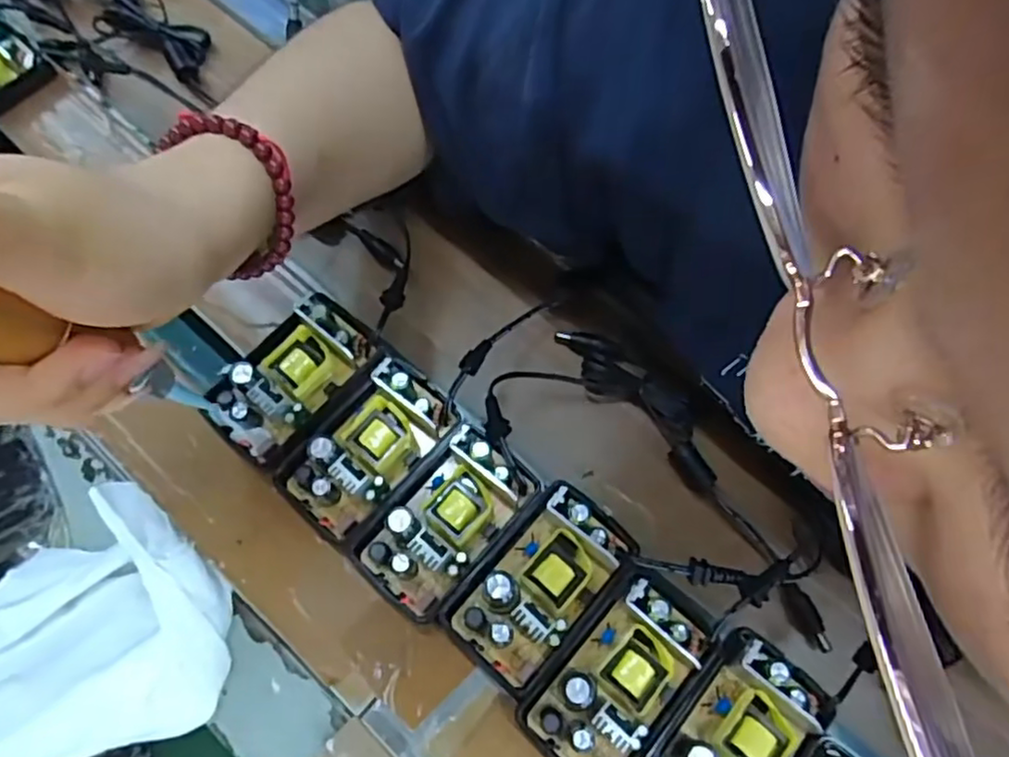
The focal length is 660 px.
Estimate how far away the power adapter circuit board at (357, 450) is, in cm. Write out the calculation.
Edge pixels: (427, 380), (301, 514)
Physical size: about 8.3 cm
Apparent size = sqrt((427 - 301)^2 + (514 - 380)^2) = 184 px
Distance = focal length * physical size / apparent size = 660 * 8.3 / 184 = 29.8 cm
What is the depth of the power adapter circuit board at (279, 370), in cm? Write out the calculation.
Edge pixels: (226, 440), (355, 318)
Physical size: about 8.4 cm
Apparent size = sqrt((355 - 226)^2 + (440 - 318)^2) = 178 px
Distance = focal length * physical size / apparent size = 660 * 8.4 / 178 = 31.1 cm
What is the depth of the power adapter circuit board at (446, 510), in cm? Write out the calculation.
Edge pixels: (501, 453), (383, 595)
Physical size: about 8.0 cm
Apparent size = sqrt((501 - 383)^2 + (595 - 453)^2) = 185 px
Distance = focal length * physical size / apparent size = 660 * 8.0 / 185 = 28.5 cm
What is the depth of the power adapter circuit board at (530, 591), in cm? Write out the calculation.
Edge pixels: (599, 507), (474, 661)
Physical size: about 8.3 cm
Apparent size = sqrt((599 - 474)^2 + (661 - 507)^2) = 198 px
Distance = focal length * physical size / apparent size = 660 * 8.3 / 198 = 27.7 cm
